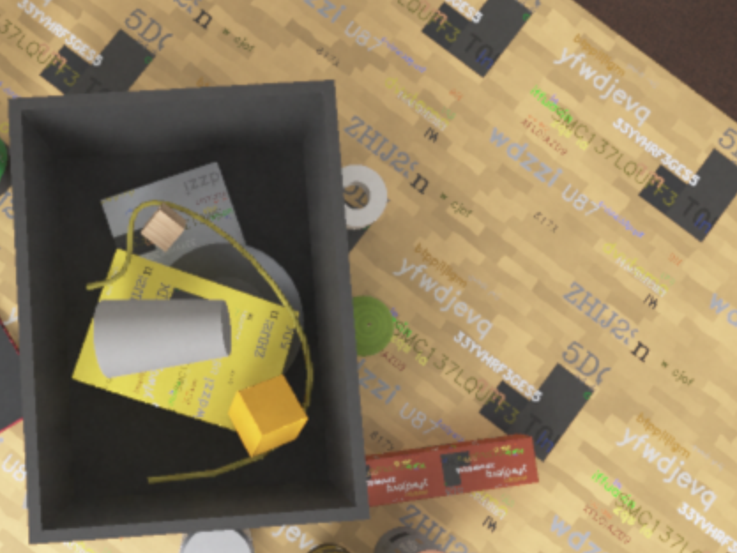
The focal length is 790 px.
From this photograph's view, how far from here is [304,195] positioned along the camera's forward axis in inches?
35.23

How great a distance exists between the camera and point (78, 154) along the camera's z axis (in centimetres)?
84.1

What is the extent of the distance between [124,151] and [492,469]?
1.721 ft

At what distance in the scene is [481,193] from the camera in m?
0.937

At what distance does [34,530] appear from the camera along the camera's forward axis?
25.34 inches

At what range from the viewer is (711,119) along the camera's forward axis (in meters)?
1.000

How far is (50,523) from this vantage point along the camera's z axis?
0.674 metres

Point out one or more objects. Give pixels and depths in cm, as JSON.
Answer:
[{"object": "cup", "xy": [159, 334], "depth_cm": 66.8}]

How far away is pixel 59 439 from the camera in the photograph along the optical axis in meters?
0.747

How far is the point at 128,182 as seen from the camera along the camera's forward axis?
2.814ft

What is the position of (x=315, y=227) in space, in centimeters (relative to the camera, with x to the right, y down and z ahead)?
(-5.7, -5.2, 84.3)

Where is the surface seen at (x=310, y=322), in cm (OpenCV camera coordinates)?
(-6.5, 5.1, 87.9)
